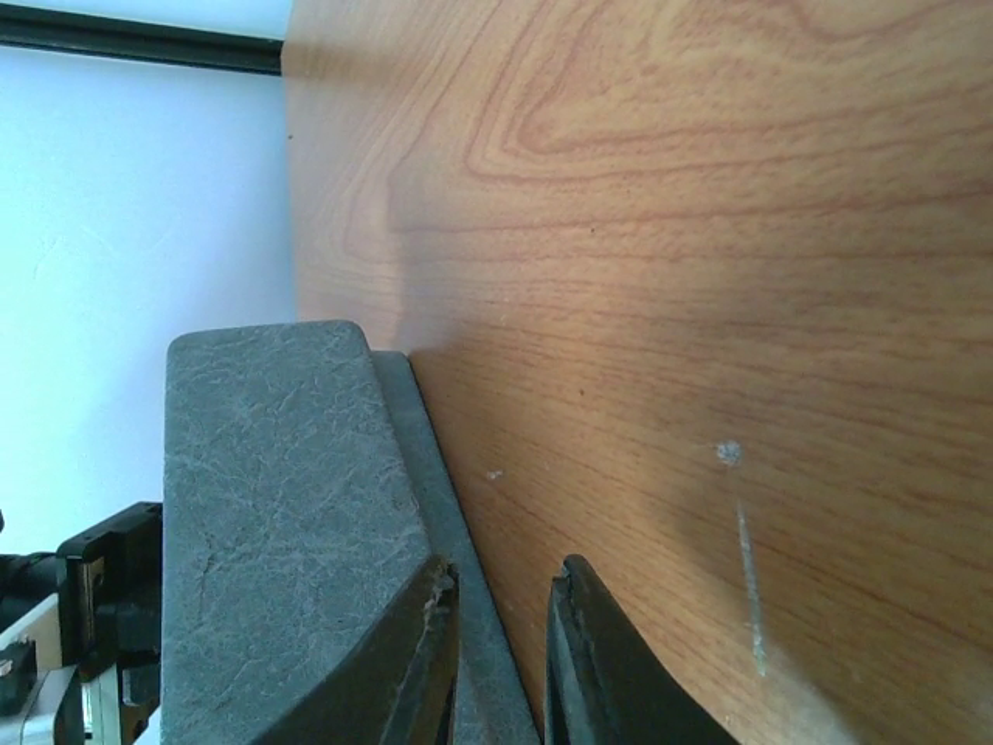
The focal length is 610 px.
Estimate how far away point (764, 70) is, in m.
0.077
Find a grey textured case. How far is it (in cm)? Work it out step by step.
Pixel: (307, 489)
Endpoints: (165, 533), (466, 532)
Apparent size = sqrt((466 - 165)**2 + (533 - 532)**2) = 301 px
True size ~ 8.2 cm
Depth = focal length * true size / apparent size = 610 * 8.2 / 301 = 16.6 cm
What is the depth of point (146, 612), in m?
0.267
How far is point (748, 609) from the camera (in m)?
0.086
